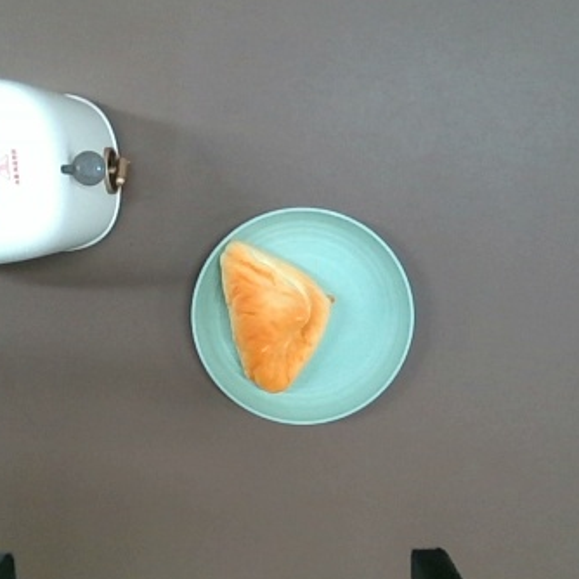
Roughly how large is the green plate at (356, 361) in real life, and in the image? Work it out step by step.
Actual size ≈ 20.2 cm
Opposite edges: (191, 316), (413, 316)
Size in the image = 413 − 191 = 222 px
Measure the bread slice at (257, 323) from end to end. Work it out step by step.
Actual size ≈ 9.3 cm
Opposite edges: (241, 357), (288, 264)
Size in the image = √((288 − 241)² + (357 − 264)²) = 104 px
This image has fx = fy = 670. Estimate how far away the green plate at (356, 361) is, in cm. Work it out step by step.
Distance = focal length × actual size ÷ size in the image = 670 × 20.2 ÷ 222 = 61.0 cm
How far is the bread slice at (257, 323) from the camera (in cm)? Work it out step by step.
Distance = focal length × actual size ÷ size in the image = 670 × 9.3 ÷ 104 = 59.9 cm
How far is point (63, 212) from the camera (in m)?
0.478
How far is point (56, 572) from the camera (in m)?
0.695
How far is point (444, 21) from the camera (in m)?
0.566
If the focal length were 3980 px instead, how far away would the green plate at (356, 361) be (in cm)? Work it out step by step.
Distance = focal length × actual size ÷ size in the image = 3980 × 20.2 ÷ 222 = 362.1 cm
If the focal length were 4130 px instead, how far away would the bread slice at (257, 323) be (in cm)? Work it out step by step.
Distance = focal length × actual size ÷ size in the image = 4130 × 9.3 ÷ 104 = 369.3 cm
